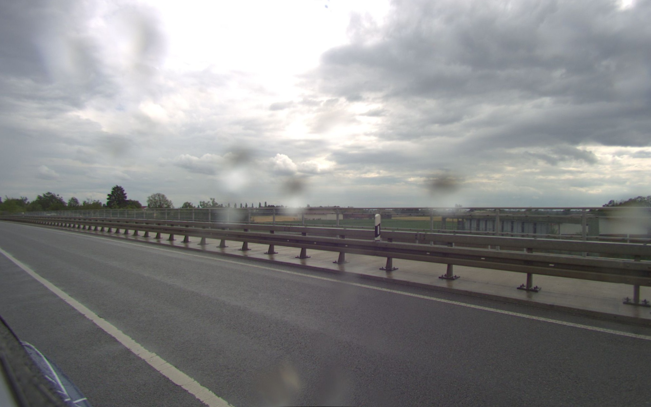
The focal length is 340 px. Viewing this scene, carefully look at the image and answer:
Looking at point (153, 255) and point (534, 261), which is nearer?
point (534, 261)

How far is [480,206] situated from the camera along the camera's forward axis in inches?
358

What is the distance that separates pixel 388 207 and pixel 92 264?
8.68 meters

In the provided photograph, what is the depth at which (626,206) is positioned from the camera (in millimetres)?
7164

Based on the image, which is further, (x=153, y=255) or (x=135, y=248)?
(x=135, y=248)

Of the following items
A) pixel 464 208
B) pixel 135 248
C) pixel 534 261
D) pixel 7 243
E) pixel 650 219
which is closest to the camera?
pixel 534 261

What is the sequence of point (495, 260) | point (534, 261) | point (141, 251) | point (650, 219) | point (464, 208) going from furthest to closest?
point (141, 251), point (464, 208), point (650, 219), point (495, 260), point (534, 261)

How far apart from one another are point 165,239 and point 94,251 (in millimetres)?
3599

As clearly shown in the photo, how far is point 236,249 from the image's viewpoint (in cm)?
1115

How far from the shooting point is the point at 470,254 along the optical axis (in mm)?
5952

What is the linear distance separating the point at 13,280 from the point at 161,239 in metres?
8.08

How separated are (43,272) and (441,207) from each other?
1031cm

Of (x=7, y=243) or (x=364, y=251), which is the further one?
(x=7, y=243)

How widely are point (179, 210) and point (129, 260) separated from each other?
11936 millimetres

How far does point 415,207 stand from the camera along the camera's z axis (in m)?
10.4

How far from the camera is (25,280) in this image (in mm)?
6971

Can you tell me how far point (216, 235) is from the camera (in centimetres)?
1158

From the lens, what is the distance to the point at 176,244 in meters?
12.9

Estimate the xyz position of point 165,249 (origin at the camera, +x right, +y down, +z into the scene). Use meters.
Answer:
(-5.47, 1.63, 11.96)

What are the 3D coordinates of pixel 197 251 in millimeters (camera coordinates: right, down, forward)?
(-4100, 1591, 11255)

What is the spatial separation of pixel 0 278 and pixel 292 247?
630 centimetres

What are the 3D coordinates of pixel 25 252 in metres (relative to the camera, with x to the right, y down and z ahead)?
(-10.28, 1.69, 11.80)

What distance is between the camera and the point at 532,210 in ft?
27.2
